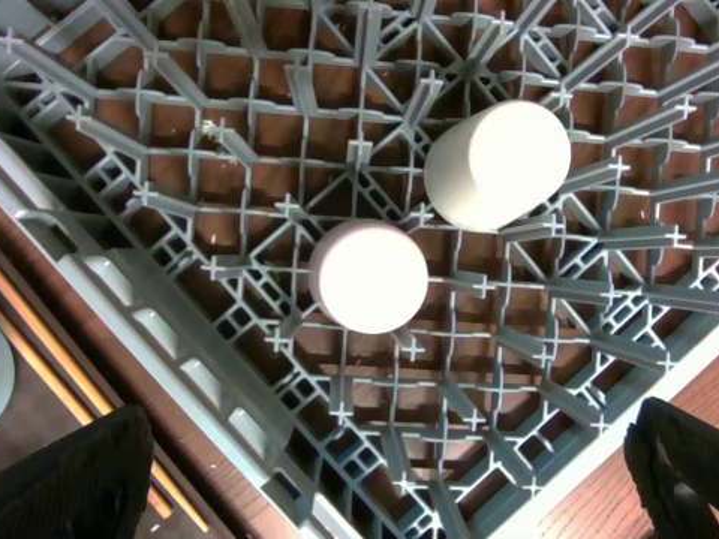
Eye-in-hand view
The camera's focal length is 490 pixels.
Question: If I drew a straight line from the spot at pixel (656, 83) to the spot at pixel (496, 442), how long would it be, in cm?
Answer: 29.4 cm

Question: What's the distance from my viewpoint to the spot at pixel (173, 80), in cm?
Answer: 31.9 cm

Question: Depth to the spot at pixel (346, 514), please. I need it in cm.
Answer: 31.4 cm

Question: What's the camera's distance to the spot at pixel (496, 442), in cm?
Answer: 34.6 cm

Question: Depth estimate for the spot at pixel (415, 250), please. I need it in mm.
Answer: 249 mm

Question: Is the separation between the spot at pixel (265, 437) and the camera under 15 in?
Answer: yes

